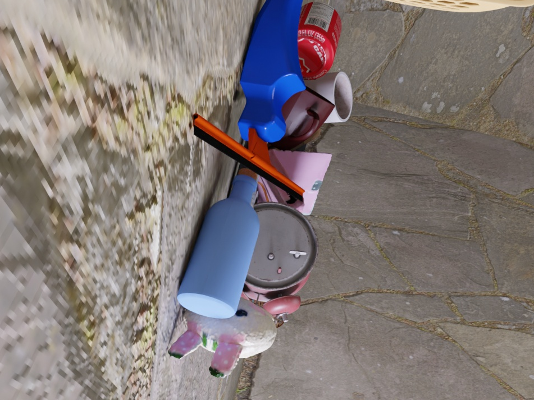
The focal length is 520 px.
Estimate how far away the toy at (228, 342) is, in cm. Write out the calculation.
Edges: (185, 311), (266, 349)
Real size ~ 7.9 cm
Size in the image = sqrt((266 - 185)**2 + (349 - 311)**2) = 89 px
Distance from the camera = focal length * real size / size in the image = 520 * 7.9 / 89 = 46.2 cm
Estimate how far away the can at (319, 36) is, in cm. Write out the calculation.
Edges: (321, 2), (310, 80)
Real size ~ 11.4 cm
Size in the image = sqrt((321 - 310)**2 + (80 - 2)**2) = 79 px
Distance from the camera = focal length * real size / size in the image = 520 * 11.4 / 79 = 75.0 cm
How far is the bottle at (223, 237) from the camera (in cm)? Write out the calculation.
Edges: (249, 176), (202, 316)
Real size ~ 12.5 cm
Size in the image = sqrt((249 - 202)**2 + (316 - 176)**2) = 148 px
Distance from the camera = focal length * real size / size in the image = 520 * 12.5 / 148 = 43.9 cm
